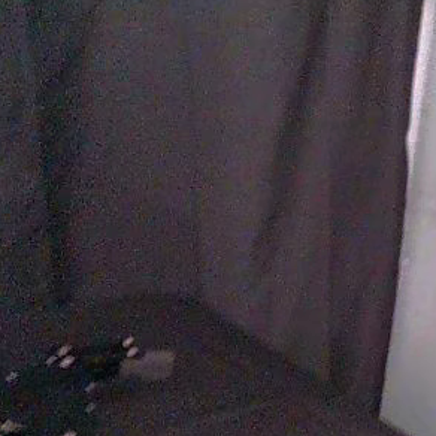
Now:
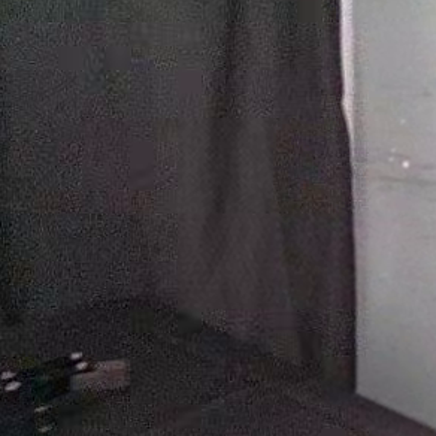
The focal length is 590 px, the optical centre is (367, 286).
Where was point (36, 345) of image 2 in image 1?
[82, 327]
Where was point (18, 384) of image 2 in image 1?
[72, 360]
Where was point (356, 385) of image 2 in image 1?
[380, 412]
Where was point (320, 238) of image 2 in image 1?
[366, 262]
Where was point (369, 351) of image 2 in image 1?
[398, 381]
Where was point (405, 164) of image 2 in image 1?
out of view
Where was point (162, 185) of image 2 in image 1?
[222, 191]
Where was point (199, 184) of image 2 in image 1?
[257, 194]
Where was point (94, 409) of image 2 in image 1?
[129, 398]
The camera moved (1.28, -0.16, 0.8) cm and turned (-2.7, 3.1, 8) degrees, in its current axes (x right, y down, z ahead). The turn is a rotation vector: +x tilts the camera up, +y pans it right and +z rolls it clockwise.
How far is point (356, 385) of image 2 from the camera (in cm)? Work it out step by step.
In image 1: (380, 412)
Lens distortion: small
Corrected for the turn = (380, 412) rotated by (2.7, -3.1, -8) degrees = (364, 382)
Disparity in x = 364 − 356 = 8 px, too small to triangulate
Depth by eye ≈ 104.9 cm
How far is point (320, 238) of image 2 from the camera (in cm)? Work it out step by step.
In image 1: (366, 262)
Lens distortion: small
Corrected for the turn = (366, 262) rotated by (2.7, -3.1, -8) degrees = (329, 237)
Disparity in x = 329 − 320 = 9 px, too small to triangulate
Depth by eye ≈ 91.1 cm
